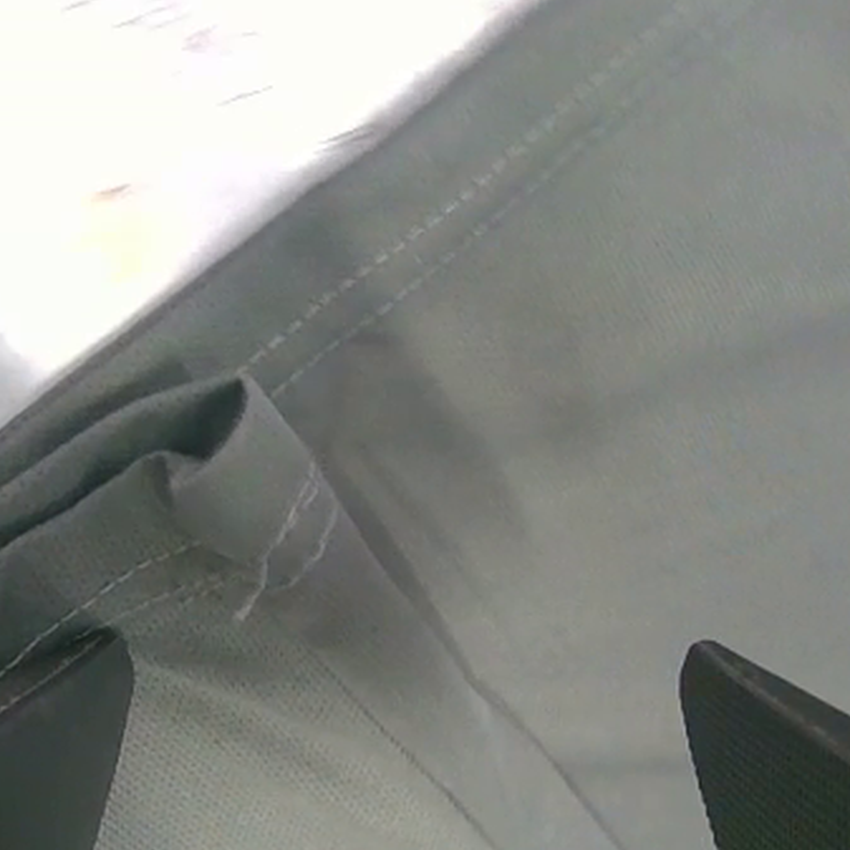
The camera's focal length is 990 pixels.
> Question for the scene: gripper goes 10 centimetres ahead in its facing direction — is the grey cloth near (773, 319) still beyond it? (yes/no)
No.
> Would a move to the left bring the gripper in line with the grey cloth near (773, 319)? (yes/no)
No.
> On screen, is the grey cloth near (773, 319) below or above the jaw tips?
Above.
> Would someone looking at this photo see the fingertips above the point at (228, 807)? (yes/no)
Yes.
